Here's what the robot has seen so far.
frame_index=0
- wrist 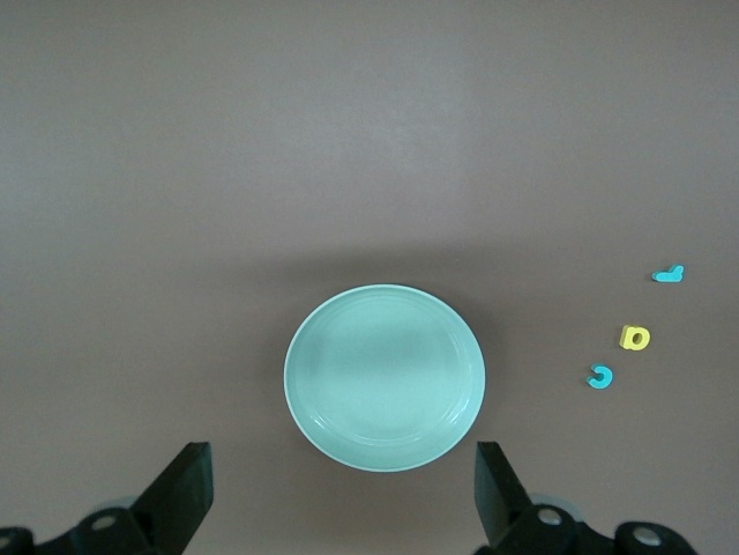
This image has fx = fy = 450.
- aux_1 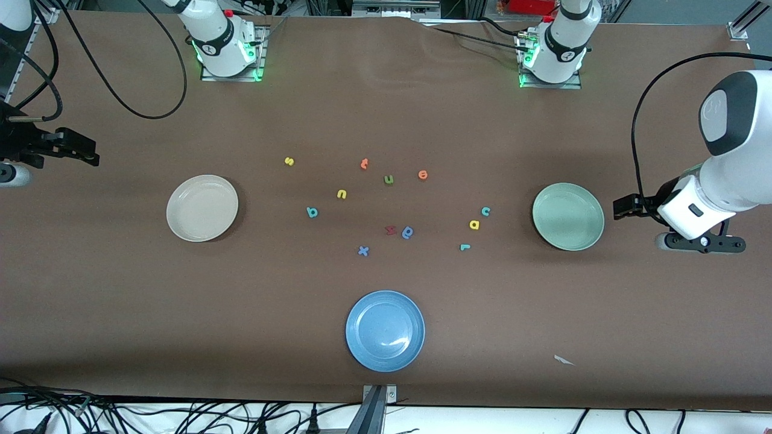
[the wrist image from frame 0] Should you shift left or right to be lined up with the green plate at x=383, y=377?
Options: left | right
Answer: right
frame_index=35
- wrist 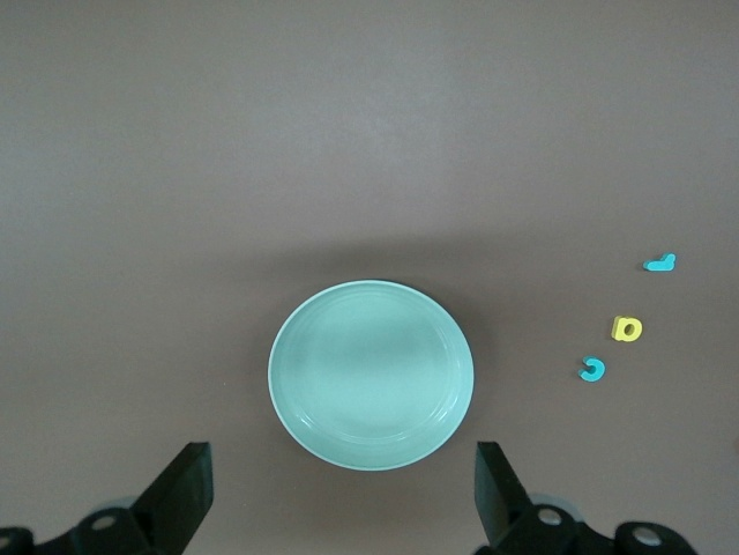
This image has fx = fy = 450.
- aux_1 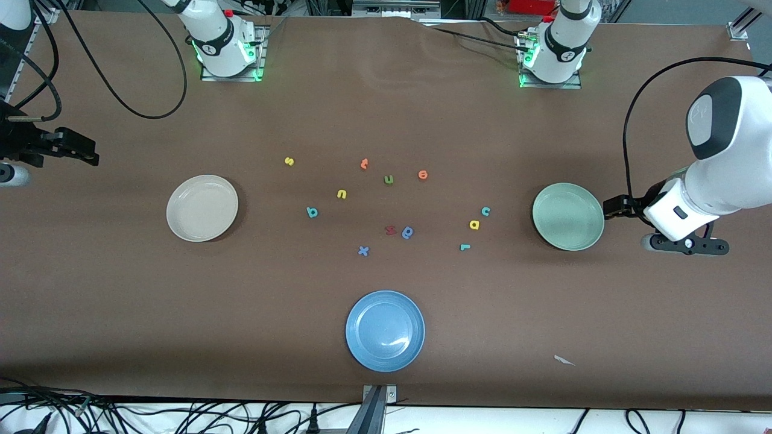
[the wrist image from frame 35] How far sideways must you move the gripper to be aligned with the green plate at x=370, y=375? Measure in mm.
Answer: 7 millimeters right
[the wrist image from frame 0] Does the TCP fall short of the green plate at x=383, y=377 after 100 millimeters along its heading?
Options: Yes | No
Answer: Yes
